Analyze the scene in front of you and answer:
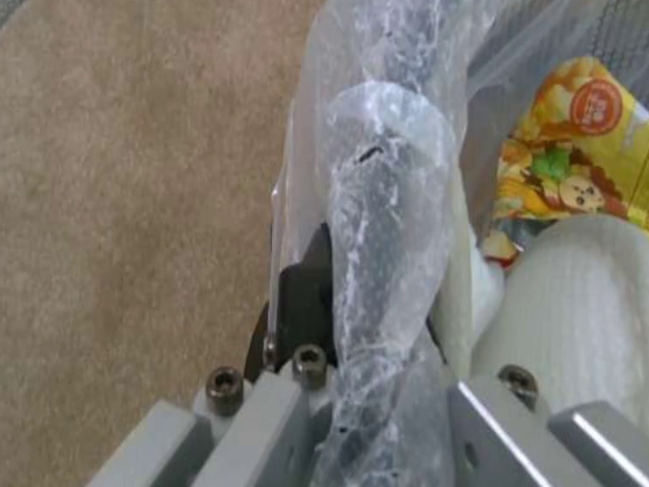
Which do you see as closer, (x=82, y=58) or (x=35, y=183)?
(x=35, y=183)

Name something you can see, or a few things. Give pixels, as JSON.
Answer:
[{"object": "yellow wrapper", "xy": [605, 163]}]

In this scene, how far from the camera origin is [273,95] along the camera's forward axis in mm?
519

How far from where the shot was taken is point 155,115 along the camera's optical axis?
0.468m

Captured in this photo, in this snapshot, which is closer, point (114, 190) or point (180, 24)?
point (114, 190)

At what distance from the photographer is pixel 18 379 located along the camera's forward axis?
327 mm

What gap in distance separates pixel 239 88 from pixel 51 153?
0.212 metres

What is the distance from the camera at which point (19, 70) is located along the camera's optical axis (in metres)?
0.455

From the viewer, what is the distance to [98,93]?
0.464 m

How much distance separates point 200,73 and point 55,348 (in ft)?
0.942

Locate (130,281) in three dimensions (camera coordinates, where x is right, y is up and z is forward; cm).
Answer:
(-18.1, -2.6, 38.3)

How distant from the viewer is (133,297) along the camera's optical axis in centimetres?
37.7

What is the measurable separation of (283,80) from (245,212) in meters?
0.162

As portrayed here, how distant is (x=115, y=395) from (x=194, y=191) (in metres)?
0.171

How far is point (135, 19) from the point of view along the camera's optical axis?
52.4cm

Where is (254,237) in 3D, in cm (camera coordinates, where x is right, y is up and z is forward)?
(-7.2, 0.4, 43.0)

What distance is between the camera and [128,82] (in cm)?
48.0

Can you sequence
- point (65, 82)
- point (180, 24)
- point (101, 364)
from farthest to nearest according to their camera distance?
point (180, 24) > point (65, 82) > point (101, 364)
